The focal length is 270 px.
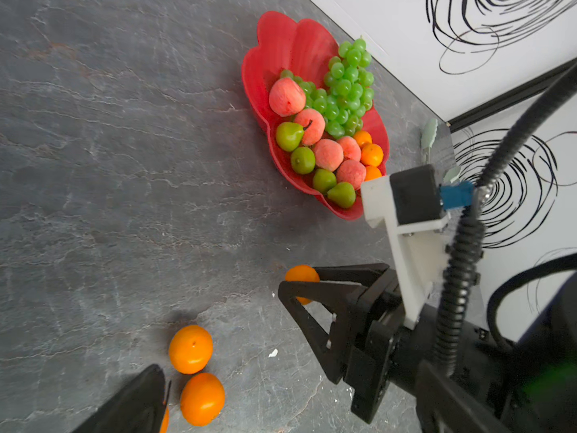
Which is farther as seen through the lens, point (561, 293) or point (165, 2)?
point (165, 2)

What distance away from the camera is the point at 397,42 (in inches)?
23.27

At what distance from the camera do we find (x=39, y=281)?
0.18 m

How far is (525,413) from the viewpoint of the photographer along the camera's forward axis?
0.438 ft

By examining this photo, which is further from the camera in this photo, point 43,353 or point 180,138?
point 180,138

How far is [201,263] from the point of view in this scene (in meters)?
0.25

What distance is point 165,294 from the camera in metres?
0.22

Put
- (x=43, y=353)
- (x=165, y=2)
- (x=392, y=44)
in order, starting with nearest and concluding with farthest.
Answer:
(x=43, y=353) < (x=165, y=2) < (x=392, y=44)

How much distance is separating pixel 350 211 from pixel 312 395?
0.653 ft

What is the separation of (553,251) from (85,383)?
87.4 cm

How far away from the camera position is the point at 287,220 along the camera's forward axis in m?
0.33

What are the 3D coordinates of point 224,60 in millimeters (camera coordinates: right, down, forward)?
(-75, -171, 320)

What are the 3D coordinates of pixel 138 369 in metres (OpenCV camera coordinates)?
(-0.112, 0.106, 0.201)

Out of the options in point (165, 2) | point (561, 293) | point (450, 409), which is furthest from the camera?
point (165, 2)

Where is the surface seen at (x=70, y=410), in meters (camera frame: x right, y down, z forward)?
(-0.140, 0.117, 0.173)

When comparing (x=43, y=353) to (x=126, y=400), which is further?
(x=43, y=353)

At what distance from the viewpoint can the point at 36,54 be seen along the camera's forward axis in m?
0.21

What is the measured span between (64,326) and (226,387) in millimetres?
131

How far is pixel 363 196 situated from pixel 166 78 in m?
0.23

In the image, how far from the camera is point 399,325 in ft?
0.52

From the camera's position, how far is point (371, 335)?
155 millimetres

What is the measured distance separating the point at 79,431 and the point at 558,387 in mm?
157

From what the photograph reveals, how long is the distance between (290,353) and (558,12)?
2.577 feet
